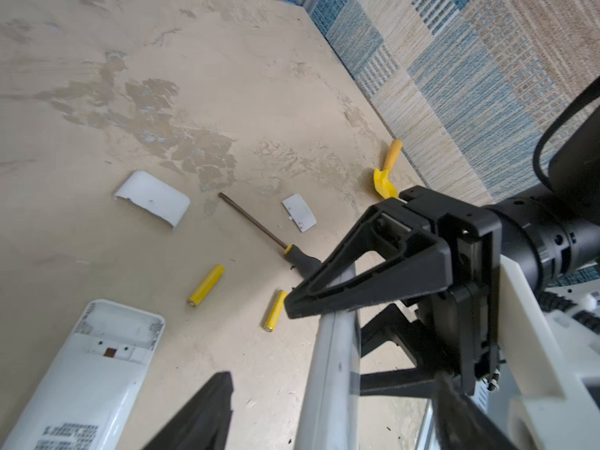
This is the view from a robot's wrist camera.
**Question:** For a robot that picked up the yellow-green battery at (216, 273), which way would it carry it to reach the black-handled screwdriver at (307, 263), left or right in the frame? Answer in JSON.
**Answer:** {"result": "right"}

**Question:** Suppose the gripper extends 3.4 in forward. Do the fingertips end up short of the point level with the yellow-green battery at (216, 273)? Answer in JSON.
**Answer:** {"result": true}

